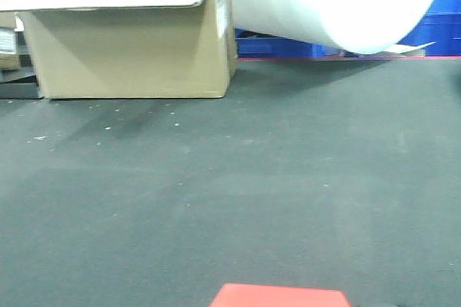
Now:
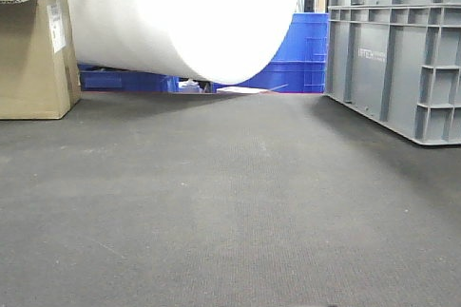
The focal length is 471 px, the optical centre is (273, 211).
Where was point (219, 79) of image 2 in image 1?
[361, 50]
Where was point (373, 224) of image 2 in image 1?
out of view
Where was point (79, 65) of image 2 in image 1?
[235, 32]
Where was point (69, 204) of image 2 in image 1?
[238, 203]
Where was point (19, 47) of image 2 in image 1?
[191, 38]
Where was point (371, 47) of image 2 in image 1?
out of view
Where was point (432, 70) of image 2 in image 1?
out of view
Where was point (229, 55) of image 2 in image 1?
[375, 24]
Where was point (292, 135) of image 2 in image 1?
[432, 122]
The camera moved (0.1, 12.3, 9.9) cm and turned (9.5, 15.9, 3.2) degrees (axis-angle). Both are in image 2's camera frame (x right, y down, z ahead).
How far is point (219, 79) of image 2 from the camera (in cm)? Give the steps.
Match in image 1: (361, 50)
Lens distortion: small
With the camera's turn undone = (361, 50) rotated by (-9.5, -15.9, -3.2) degrees = (222, 134)
Disparity in y = 134 - 79 = 55 px
Pixels from centre = 134 - 211 = -77 px
Depth = (focal length * move down - pixels from centre * move ahead) / disparity = (471 * 12.3 - (-77) * 9.9) / 55 = (5793.3 - (-762.3)) / 55 = 6555.6 / 55 = 119.2 cm
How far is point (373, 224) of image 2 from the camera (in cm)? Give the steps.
Match in image 1: out of view, so can't triangulate
Depth by eye: about 53.8 cm
